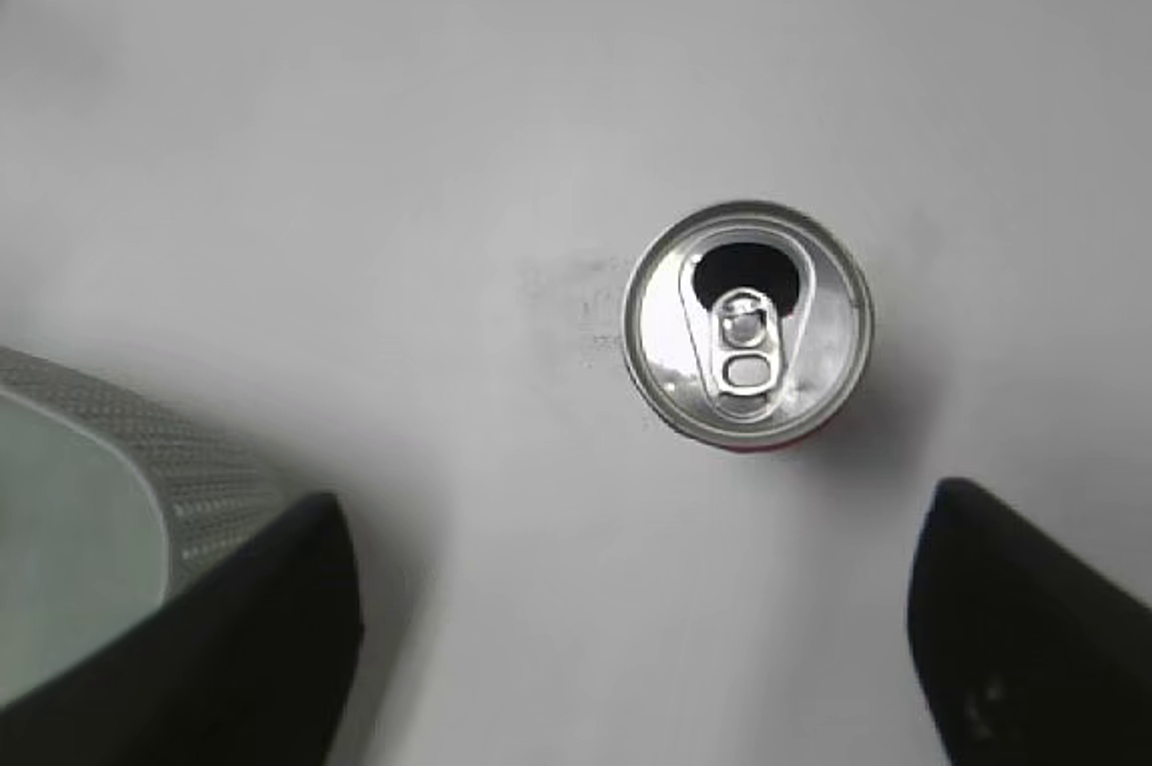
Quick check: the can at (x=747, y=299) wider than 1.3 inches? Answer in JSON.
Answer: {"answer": true}
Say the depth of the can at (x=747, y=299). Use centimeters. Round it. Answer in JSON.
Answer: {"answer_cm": 22}
